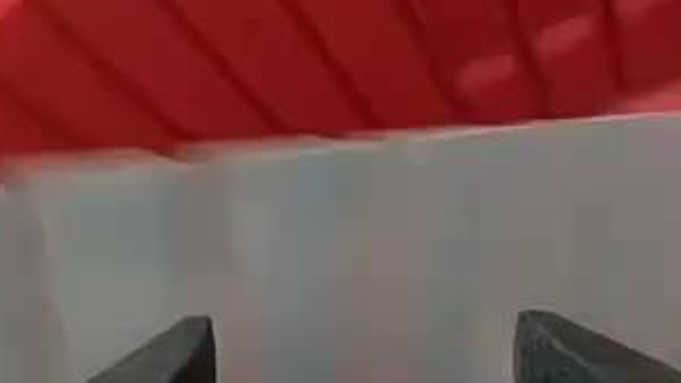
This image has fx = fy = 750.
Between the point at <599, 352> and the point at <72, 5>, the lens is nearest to the point at <599, 352>.
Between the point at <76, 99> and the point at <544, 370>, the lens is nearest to the point at <544, 370>.
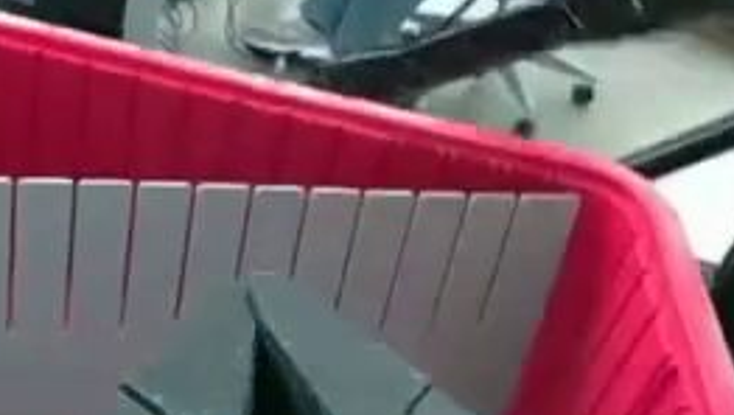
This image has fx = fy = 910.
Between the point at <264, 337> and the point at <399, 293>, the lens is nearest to the point at <264, 337>.
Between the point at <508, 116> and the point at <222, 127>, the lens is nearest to the point at <222, 127>.
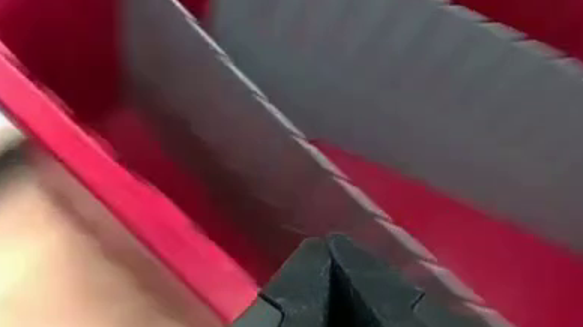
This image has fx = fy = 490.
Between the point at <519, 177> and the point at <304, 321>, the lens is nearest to the point at <304, 321>.
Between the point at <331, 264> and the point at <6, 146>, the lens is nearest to the point at <331, 264>.
